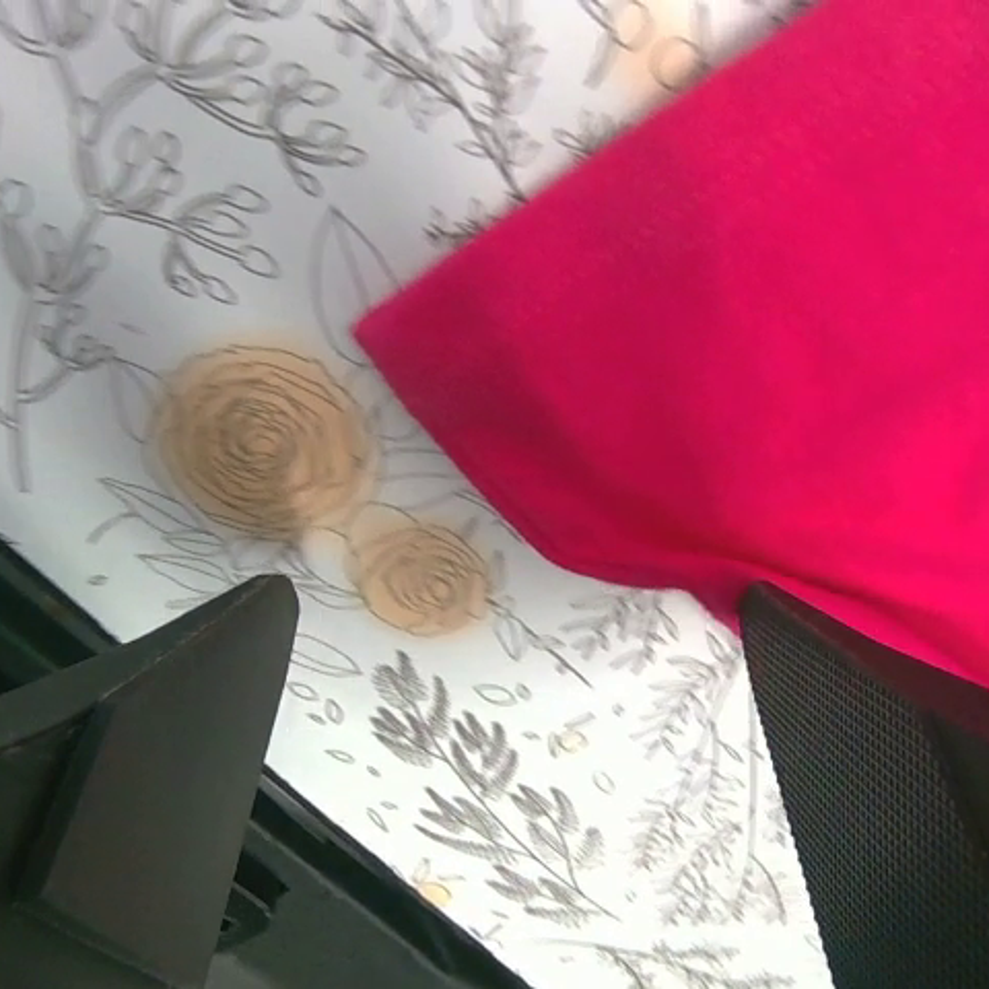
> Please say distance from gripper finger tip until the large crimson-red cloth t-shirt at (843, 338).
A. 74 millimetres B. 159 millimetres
A.
